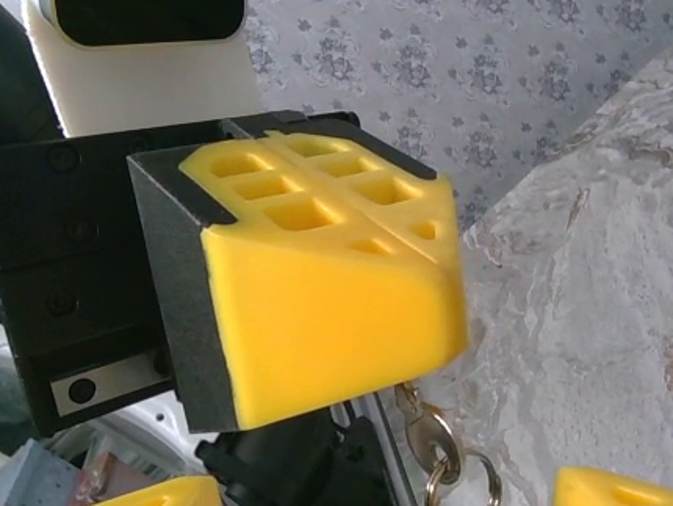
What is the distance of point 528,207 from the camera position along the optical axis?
24.11 inches

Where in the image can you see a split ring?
(460, 502)

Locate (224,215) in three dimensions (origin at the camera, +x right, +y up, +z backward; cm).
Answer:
(-1.7, 0.6, -9.4)

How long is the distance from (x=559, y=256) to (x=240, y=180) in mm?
474

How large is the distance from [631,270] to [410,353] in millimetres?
430

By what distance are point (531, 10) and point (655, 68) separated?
0.145 m

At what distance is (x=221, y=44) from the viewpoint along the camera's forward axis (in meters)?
0.147

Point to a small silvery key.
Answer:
[428,437]

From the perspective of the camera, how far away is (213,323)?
9.6 centimetres

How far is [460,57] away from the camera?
0.665 m

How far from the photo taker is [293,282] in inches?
3.37

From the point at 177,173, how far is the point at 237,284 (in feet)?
0.096

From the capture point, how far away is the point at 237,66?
151 millimetres

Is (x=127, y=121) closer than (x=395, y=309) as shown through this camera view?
No

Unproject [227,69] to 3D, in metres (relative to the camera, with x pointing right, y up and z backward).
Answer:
(-0.026, 0.044, -0.149)

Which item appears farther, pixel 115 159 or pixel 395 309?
pixel 115 159

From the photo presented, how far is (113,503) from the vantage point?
83mm

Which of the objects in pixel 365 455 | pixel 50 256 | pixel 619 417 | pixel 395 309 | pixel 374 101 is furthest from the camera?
pixel 374 101

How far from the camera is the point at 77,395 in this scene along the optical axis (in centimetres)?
13.5
